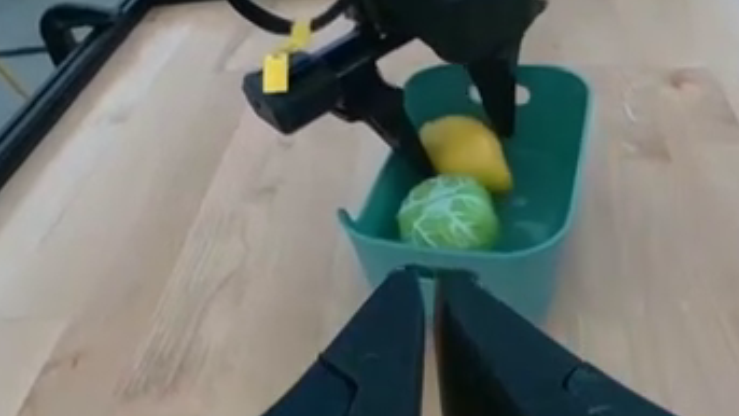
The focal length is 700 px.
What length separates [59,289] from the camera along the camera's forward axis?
39.2cm

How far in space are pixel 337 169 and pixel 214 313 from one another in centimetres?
12.8

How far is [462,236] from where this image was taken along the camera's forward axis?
12.70 inches

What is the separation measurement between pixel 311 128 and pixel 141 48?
0.787ft

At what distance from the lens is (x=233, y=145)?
483mm

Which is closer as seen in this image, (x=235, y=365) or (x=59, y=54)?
(x=235, y=365)

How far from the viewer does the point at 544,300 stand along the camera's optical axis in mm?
314

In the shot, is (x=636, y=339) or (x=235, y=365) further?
(x=235, y=365)

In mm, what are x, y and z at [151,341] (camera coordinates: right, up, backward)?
(-109, -67, -352)

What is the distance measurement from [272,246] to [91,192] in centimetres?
15.1

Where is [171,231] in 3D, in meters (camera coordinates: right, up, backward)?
(-0.119, -0.014, -0.418)

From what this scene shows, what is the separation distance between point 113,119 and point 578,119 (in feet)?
1.146

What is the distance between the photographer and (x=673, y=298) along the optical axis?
324 millimetres

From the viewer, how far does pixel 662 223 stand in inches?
14.31

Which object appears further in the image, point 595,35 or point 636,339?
point 595,35

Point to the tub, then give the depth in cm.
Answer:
(535, 255), 27.7 cm

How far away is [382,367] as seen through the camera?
74mm

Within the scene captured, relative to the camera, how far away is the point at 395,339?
0.081m
